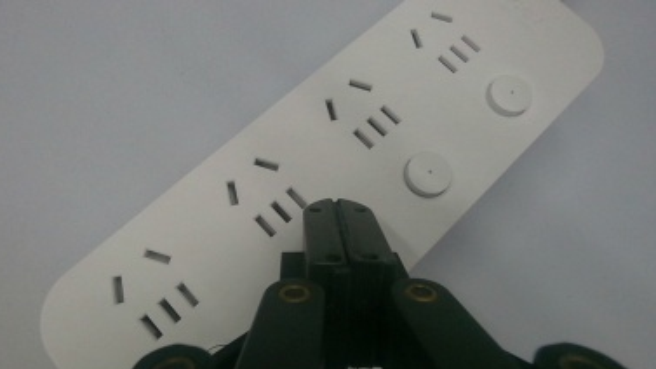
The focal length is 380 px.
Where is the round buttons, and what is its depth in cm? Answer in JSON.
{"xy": [428, 174], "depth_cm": 11.5}
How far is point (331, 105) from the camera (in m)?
0.123
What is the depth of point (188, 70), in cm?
15.9
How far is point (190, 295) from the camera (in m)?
0.105
